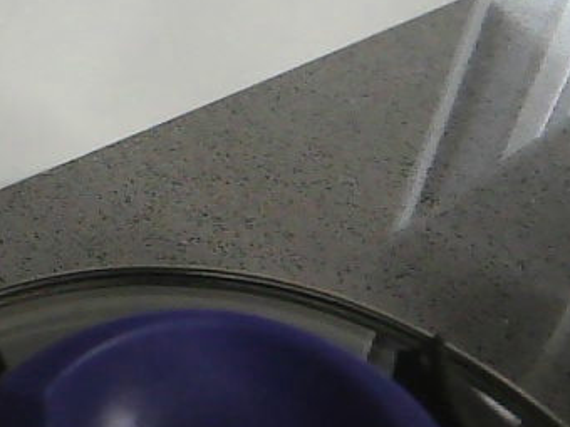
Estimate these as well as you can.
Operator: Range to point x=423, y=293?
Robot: 415 millimeters.
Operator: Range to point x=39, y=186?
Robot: 406 millimeters.
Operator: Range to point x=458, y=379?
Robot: 110 millimeters.
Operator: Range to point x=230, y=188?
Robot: 439 millimeters.
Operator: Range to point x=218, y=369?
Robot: 98 millimeters.
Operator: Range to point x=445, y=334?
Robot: 398 millimeters.
